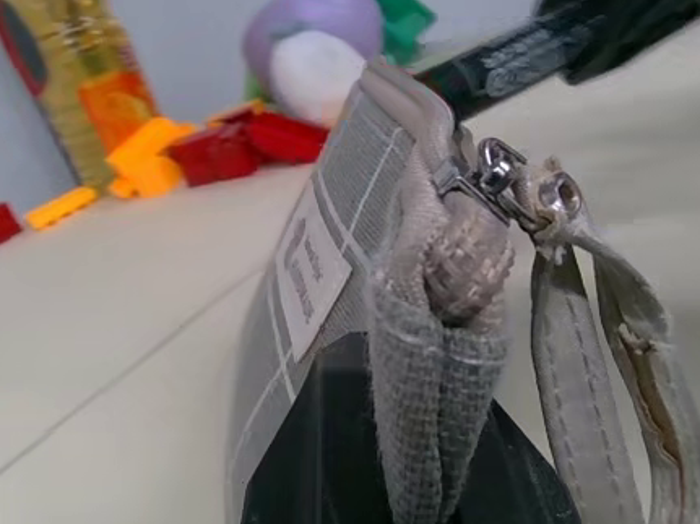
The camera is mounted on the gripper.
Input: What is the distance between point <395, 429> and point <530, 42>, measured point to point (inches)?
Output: 6.6 in
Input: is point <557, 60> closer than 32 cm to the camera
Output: Yes
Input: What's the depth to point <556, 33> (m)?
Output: 0.200 m
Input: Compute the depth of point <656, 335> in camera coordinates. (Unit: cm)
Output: 8.8 cm
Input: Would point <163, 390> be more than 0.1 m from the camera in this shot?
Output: Yes
